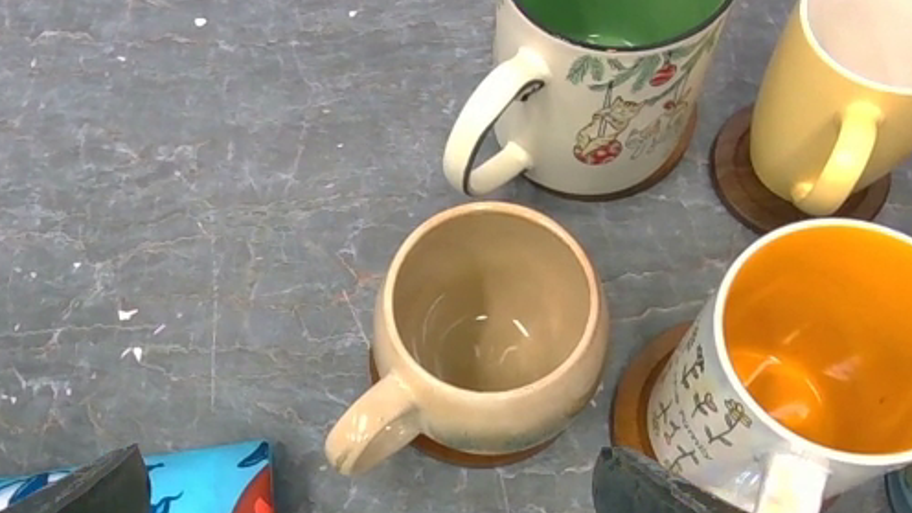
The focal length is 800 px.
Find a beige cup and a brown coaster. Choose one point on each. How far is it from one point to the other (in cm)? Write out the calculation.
Beige cup: pixel (491, 307), depth ≈ 39.4 cm
Brown coaster: pixel (756, 206), depth ≈ 41.1 cm
Difference in the image plane ≈ 15.0 cm
Depth difference = 41.1 - 39.4 = 1.7 cm
Total distance = √(difference in the image plane² + depth difference²) = √(15.0² + 1.7²) = 15.1 cm
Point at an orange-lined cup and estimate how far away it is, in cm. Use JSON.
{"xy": [826, 376], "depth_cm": 35.5}
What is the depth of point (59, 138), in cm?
48.4
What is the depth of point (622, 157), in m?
0.382
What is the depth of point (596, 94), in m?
0.340
